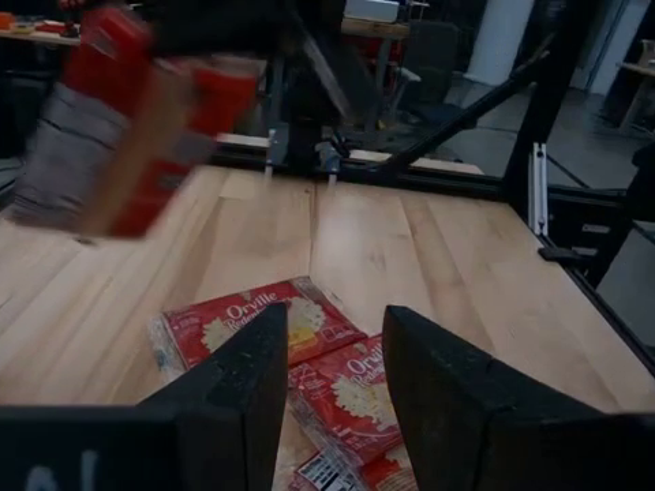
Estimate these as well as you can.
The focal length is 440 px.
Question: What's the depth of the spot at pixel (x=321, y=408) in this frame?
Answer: 0.320 meters

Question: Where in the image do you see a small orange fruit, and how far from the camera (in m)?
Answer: This photo doesn't show any small orange fruit.

